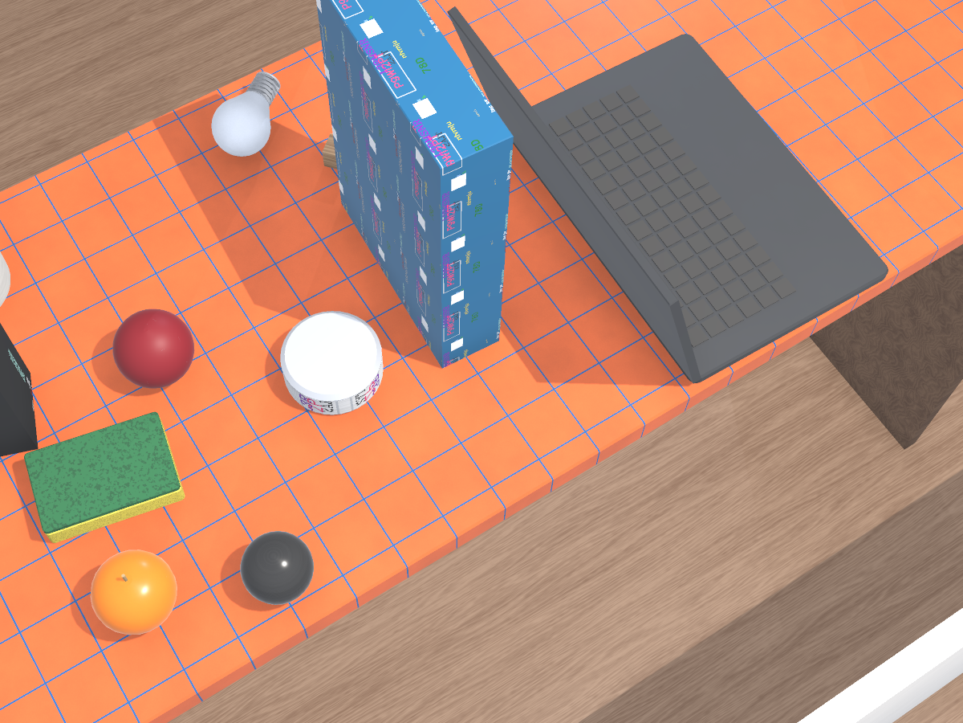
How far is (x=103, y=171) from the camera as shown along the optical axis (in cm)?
127.2

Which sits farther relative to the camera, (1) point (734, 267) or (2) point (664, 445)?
(2) point (664, 445)

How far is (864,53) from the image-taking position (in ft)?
4.444

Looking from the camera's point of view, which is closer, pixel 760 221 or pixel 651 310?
pixel 651 310

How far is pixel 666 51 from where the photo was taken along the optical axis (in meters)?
1.335

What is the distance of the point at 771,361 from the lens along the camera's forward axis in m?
2.012

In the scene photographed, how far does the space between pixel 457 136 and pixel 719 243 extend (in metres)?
0.383

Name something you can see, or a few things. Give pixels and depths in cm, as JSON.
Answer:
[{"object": "bulb", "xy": [246, 117], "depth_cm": 124.1}, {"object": "sponge", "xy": [103, 477], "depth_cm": 110.4}]

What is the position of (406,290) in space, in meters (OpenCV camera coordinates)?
(-0.064, -0.061, 1.176)

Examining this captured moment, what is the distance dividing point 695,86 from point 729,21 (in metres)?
0.101

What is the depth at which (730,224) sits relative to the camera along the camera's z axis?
1.245 metres

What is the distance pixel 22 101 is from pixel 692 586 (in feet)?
4.235

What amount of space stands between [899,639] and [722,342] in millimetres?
820

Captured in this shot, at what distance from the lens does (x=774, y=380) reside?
1998 mm

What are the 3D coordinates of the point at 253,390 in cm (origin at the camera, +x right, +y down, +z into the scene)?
(-19.5, 2.4, 117.3)

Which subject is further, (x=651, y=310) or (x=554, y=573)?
(x=554, y=573)

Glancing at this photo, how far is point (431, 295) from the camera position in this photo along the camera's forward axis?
43.42 inches

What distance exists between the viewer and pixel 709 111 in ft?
4.276
